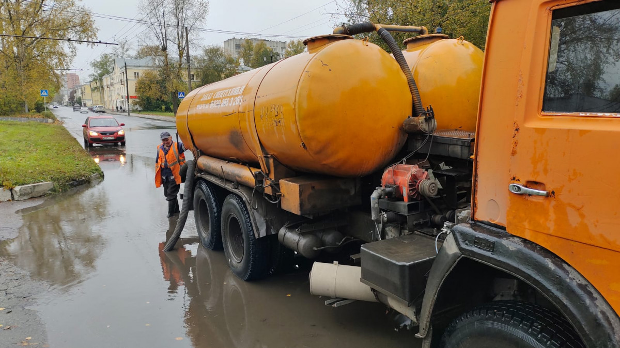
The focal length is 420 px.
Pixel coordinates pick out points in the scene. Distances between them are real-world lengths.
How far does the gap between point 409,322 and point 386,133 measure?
5.72ft

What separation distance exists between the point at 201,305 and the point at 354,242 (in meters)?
1.73

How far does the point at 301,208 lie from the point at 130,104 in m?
79.6

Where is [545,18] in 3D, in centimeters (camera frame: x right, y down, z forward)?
(101, -66, 180)

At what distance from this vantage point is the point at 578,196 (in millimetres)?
1651

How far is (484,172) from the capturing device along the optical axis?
208 cm

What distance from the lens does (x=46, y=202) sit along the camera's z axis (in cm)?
913

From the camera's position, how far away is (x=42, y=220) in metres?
7.77

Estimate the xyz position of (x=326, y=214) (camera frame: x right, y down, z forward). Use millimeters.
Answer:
(156, 389, 4035)

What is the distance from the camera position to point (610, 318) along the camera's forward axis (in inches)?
62.2

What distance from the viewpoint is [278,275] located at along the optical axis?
16.4 ft

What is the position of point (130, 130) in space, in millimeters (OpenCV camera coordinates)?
(-12511, -3006, 29328)

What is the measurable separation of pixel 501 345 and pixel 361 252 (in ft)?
3.35

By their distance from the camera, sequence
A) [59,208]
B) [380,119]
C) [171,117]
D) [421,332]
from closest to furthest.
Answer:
[421,332] → [380,119] → [59,208] → [171,117]

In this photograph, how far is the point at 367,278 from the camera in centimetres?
270

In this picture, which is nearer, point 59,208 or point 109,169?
point 59,208

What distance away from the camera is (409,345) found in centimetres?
348

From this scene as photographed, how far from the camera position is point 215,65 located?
44.7m

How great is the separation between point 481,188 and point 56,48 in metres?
38.2

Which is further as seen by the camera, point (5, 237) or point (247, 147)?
point (5, 237)

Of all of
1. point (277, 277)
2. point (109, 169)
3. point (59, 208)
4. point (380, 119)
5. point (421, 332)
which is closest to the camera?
point (421, 332)

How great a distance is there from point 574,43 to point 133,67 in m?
85.0

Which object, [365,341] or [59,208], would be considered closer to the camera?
[365,341]
